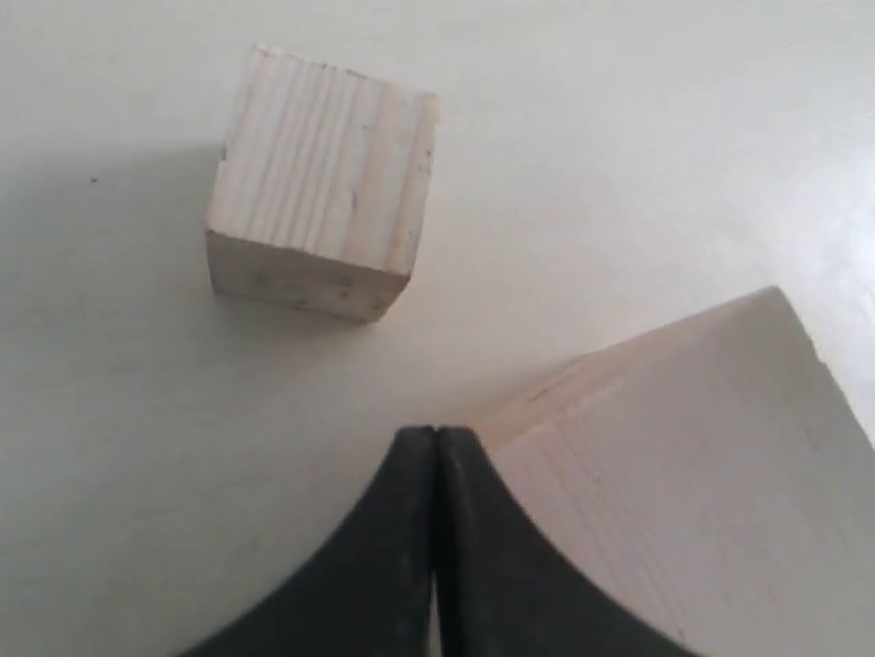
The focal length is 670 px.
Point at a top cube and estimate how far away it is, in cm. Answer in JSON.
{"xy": [315, 218], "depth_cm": 15.7}
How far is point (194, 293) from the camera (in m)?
0.193
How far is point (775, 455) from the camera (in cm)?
13.6
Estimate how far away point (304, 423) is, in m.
0.192
